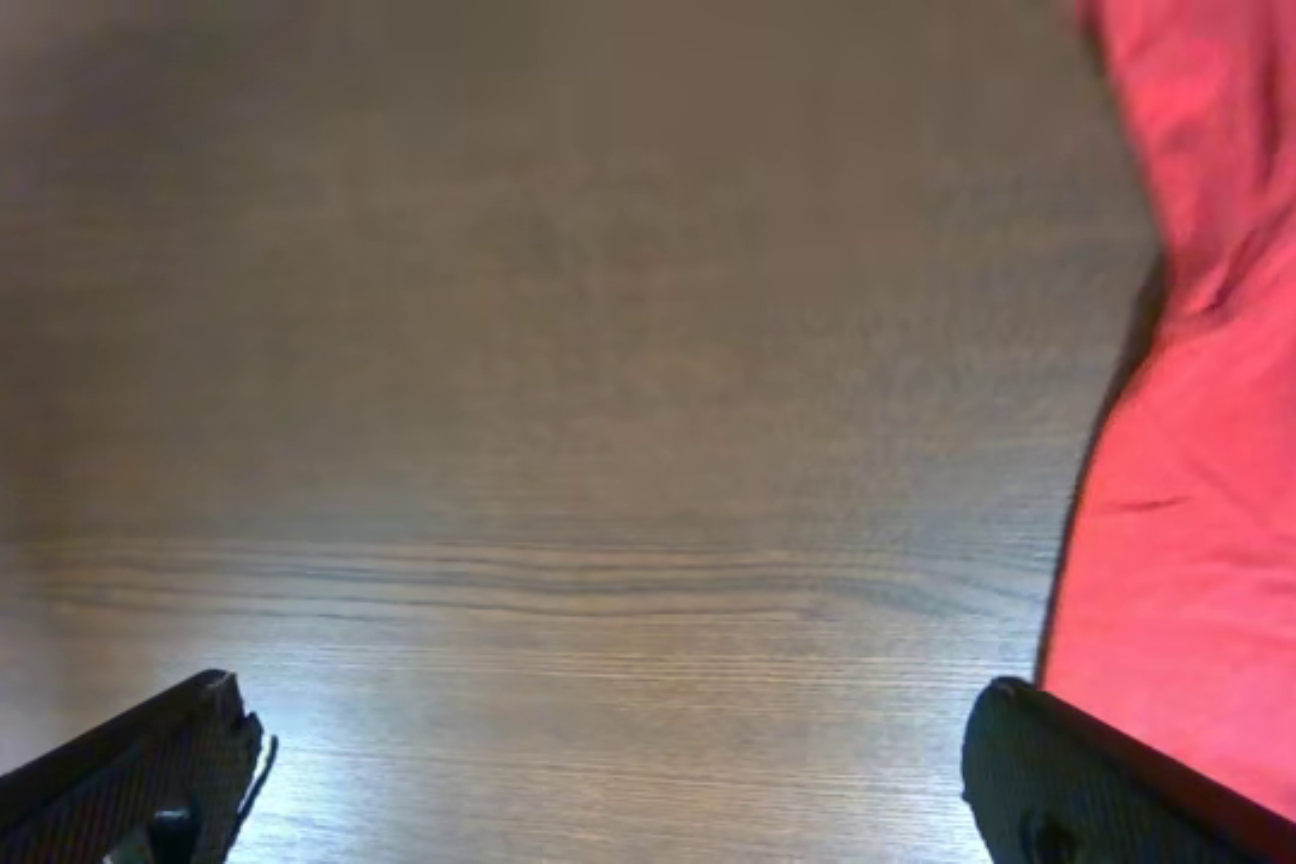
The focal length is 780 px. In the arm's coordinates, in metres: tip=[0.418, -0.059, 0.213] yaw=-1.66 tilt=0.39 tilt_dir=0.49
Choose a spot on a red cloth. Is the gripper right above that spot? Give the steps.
Red cloth: pixel (1220, 603)
Spot straight below the gripper: (734, 463)
Gap right in the picture ≈ 0.170 m
Gap up in the picture ≈ -0.043 m
Picture right, in the arm's axes = (cos(yaw), sin(yaw)) = (cos(-1.66), sin(-1.66)) = (-0.089, -0.996)
Picture up, in the arm's axes = (-sin(yaw), cos(yaw)) = (0.996, -0.089)
Move = gap right × picture right + gap up × picture up = 0.170 × (-0.089, -0.996) + (-0.043) × (0.996, -0.089) = (-0.058, -0.165) m
New position = tip + move = (0.418, -0.059) + (-0.058, -0.165) = (0.360, -0.224) m
Distance to move = √((-0.058)² + (-0.165)²) = 0.175 m
Lined up (within 0.02 m)? 0.175 ≥ 0.02, so no
